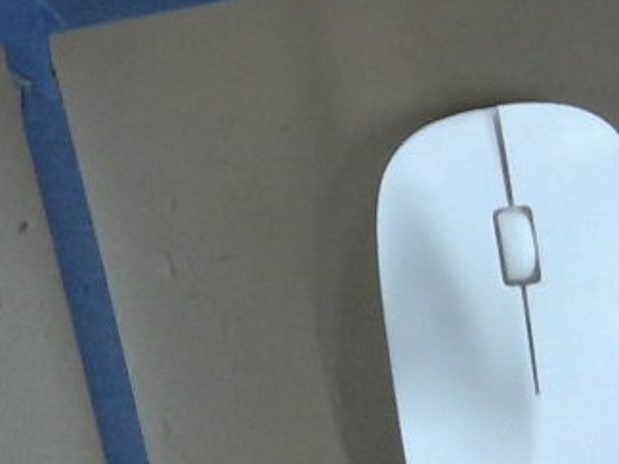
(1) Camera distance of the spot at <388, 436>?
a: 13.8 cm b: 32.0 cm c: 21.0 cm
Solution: c: 21.0 cm
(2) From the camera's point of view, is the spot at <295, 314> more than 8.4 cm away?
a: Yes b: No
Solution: a: Yes
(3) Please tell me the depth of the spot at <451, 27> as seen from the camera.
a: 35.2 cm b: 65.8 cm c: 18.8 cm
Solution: c: 18.8 cm
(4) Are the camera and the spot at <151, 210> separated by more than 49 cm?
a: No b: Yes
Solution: a: No
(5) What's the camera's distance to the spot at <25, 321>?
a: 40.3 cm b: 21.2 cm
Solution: b: 21.2 cm
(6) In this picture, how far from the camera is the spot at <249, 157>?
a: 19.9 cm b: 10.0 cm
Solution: a: 19.9 cm
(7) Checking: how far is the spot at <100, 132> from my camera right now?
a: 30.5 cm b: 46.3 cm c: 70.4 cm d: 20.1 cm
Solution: d: 20.1 cm
